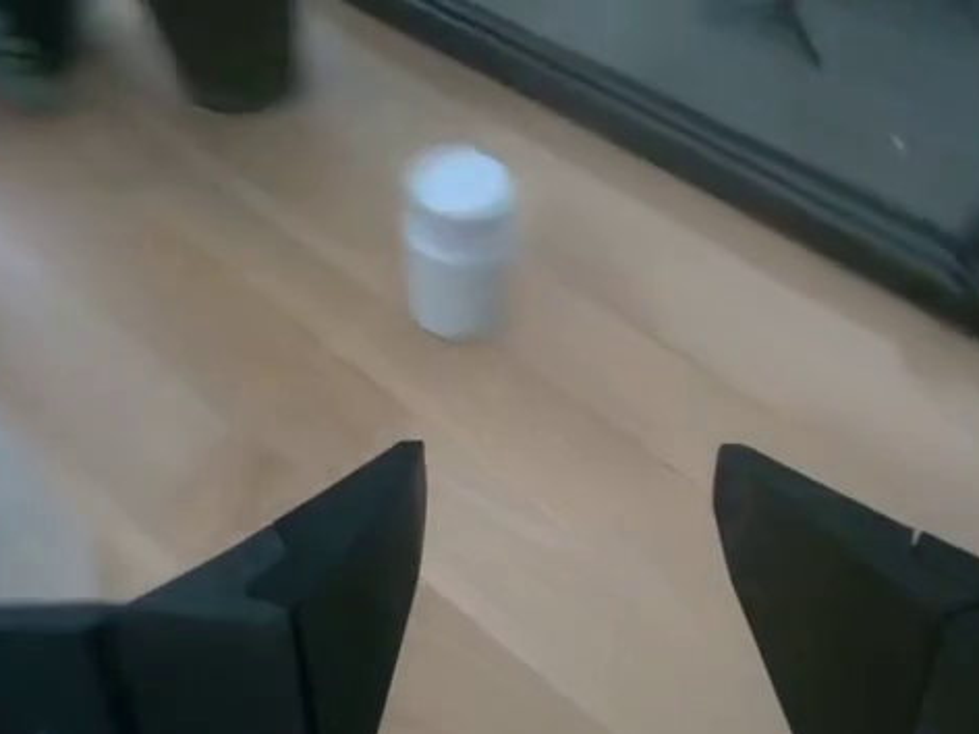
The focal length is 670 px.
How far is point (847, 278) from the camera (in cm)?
32.5
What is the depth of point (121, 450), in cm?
25.0
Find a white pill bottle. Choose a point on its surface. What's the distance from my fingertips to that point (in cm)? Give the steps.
Where the fingertips would meet: at (570, 486), depth ≈ 10.9 cm
White pill bottle: at (459, 220), depth ≈ 23.3 cm
Forward = object depth - fingertip depth = 23.3 - 10.9 = 12.4 cm
Right of the fingertips ≈ -2.7 cm
Down from the fingertips ≈ -7.2 cm
Distance = sqrt(forward^2 + right^2 + down^2) = sqrt(12.4^2 + (-2.7)^2 + (-7.2)^2) = 14.6 cm
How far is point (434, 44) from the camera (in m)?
0.41
